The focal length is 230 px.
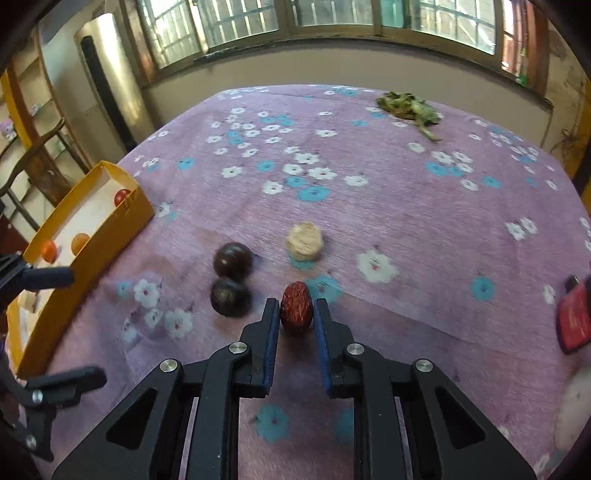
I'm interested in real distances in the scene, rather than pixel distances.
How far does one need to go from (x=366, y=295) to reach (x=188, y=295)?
0.12m

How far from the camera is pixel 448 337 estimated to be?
0.11m

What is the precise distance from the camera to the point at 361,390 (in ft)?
0.20

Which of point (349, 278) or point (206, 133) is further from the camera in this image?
point (206, 133)

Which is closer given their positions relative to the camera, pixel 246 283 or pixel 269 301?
pixel 269 301

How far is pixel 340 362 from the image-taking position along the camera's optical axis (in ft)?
0.24

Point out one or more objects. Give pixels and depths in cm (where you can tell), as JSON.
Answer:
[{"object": "wrinkled red date", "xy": [296, 307], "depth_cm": 11.6}, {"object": "yellow box", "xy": [111, 225], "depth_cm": 17.4}, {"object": "red packet", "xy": [574, 317]}]

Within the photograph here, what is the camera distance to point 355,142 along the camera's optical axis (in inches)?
9.56

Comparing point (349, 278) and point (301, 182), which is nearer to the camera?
point (349, 278)

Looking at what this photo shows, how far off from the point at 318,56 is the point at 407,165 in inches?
39.91

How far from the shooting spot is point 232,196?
21.0cm

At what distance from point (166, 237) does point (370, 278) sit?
0.18 metres

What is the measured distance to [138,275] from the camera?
168mm

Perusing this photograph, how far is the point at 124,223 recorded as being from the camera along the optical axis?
0.19 meters

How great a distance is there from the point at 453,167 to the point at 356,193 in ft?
0.43

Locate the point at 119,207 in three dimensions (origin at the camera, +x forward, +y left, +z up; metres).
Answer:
(0.177, 0.174, 0.039)

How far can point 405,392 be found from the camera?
62 millimetres

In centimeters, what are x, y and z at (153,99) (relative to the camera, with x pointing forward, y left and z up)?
(135.3, 118.8, 125.4)
